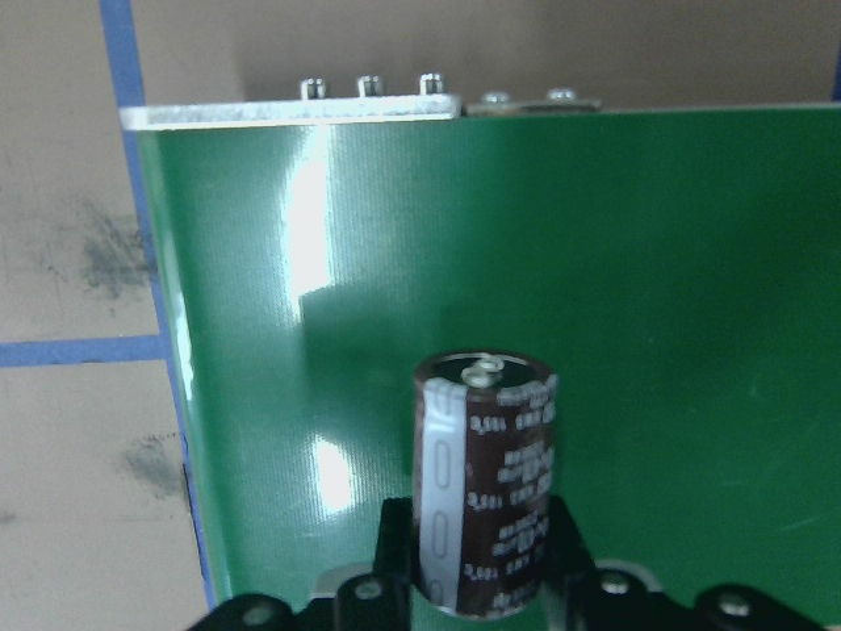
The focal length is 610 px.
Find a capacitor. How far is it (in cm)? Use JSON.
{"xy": [485, 480], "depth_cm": 12.1}
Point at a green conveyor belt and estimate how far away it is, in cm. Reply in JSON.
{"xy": [630, 262], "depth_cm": 15.8}
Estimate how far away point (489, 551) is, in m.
0.124
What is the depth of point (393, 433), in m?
0.172
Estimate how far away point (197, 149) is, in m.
0.147
